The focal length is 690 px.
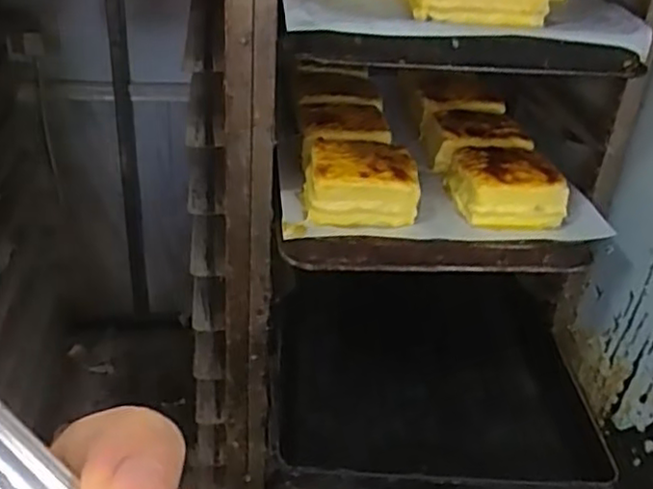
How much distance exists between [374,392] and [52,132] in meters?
0.908

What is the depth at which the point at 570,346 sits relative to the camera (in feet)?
3.326

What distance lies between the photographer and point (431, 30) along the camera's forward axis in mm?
687

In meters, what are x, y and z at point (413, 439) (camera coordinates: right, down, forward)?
(0.114, 0.254, 0.896)

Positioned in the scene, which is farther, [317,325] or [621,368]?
[317,325]

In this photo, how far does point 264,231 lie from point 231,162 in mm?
108

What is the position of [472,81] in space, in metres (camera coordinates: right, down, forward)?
(0.220, -0.246, 1.034)

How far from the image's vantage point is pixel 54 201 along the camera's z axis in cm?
158.4

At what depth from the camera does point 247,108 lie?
0.773 m

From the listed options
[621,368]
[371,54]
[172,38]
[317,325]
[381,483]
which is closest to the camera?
[371,54]

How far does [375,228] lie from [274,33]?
0.813 feet

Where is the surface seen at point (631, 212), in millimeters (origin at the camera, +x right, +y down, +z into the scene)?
(386, -41, 870)

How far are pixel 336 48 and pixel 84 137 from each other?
0.937 m

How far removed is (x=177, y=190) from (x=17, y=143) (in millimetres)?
350

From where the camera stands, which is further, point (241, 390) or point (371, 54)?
point (241, 390)

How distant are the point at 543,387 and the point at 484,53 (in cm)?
46.9

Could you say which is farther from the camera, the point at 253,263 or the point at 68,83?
the point at 68,83

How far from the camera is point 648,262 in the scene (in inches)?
32.68

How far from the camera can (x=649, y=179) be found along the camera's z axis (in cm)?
83.2

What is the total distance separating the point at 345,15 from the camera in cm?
69.2

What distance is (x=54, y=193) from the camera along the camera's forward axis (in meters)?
1.568

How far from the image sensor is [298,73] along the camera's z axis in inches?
43.15

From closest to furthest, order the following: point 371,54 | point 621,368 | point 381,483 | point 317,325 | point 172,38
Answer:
point 371,54
point 381,483
point 621,368
point 317,325
point 172,38
